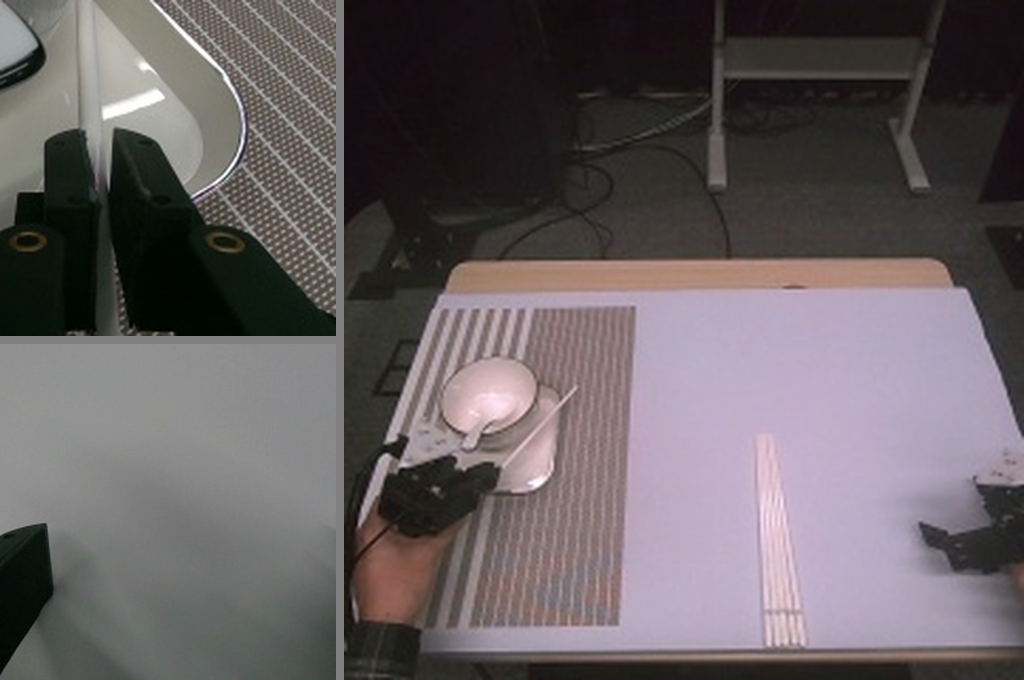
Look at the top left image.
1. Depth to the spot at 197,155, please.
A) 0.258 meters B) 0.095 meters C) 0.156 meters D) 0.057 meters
C) 0.156 meters
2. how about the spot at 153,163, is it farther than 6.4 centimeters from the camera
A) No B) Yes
B) Yes
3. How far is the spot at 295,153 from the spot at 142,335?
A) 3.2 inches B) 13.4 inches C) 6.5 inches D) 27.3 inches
A) 3.2 inches
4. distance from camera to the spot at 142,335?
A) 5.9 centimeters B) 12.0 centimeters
B) 12.0 centimeters
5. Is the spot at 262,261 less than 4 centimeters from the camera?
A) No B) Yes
A) No
